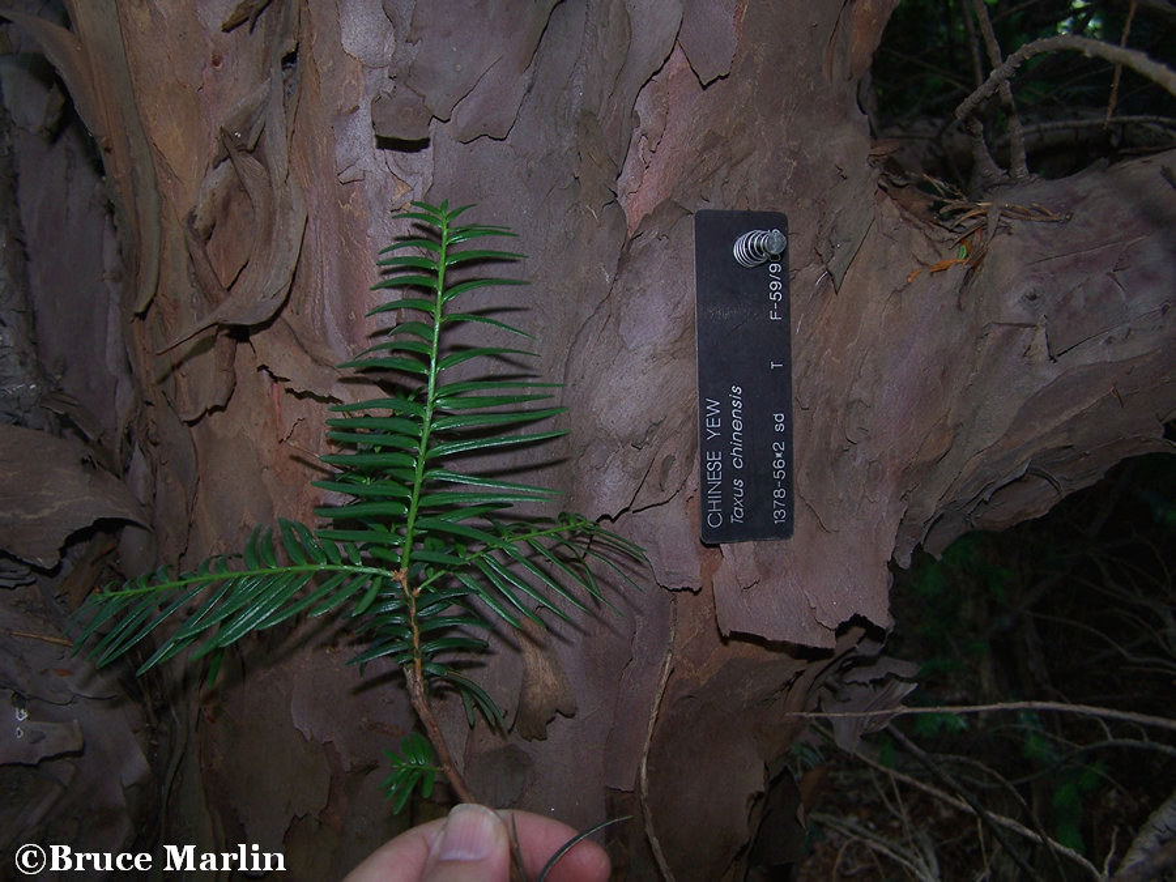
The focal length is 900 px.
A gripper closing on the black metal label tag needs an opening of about 2.7 cm.
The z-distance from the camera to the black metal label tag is 26.5 cm.
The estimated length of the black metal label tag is 9.6 cm.
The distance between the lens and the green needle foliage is 20.6 cm.
